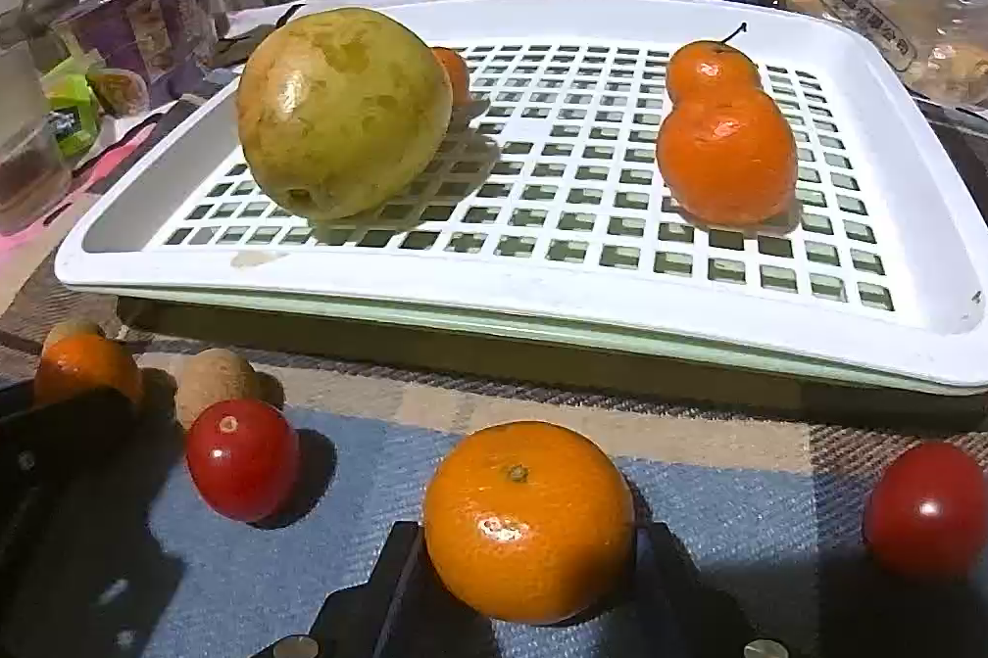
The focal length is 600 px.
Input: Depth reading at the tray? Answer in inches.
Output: 7.4 inches
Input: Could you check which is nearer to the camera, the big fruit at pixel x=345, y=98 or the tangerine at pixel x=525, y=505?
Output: the tangerine
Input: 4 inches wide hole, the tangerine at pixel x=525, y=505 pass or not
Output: yep
